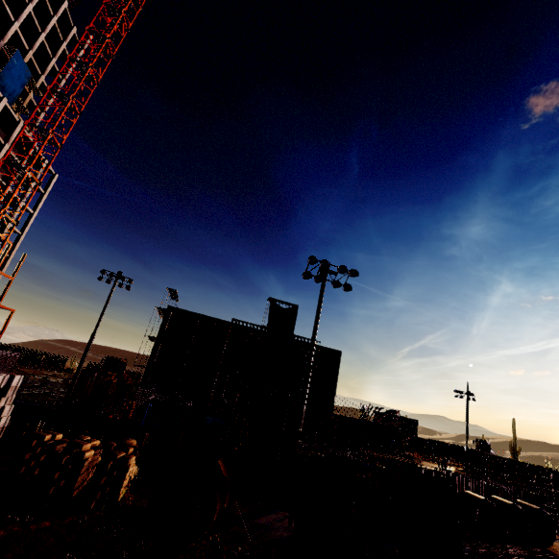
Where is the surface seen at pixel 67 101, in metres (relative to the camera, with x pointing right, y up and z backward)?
(-22.91, 19.28, -34.61)

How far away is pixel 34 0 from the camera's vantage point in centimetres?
4545

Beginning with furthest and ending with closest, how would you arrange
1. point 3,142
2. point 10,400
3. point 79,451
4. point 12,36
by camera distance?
point 12,36
point 3,142
point 10,400
point 79,451

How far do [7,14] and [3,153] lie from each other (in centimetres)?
1844

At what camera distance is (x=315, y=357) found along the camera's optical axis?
137ft

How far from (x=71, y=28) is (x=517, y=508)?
8259 centimetres

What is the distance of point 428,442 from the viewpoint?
47.7 meters

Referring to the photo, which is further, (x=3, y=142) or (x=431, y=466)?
(x=3, y=142)

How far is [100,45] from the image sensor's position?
39726 millimetres

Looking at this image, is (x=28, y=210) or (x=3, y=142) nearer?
(x=3, y=142)

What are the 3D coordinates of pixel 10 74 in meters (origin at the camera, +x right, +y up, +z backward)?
(-35.81, 27.24, -42.73)

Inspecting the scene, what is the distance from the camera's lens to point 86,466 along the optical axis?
9933mm

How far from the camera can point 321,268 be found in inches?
641

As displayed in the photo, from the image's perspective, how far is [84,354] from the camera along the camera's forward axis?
81.2ft

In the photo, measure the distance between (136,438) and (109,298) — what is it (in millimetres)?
11525

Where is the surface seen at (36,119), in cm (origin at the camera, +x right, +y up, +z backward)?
(-4006, 2626, -5262)

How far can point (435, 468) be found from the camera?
119ft

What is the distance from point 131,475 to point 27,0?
211 feet

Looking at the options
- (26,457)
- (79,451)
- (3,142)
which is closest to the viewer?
(79,451)

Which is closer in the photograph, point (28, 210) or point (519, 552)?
point (519, 552)

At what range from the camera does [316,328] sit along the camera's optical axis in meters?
15.5

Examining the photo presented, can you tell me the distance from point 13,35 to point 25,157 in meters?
26.4

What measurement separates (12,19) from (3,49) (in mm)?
4183
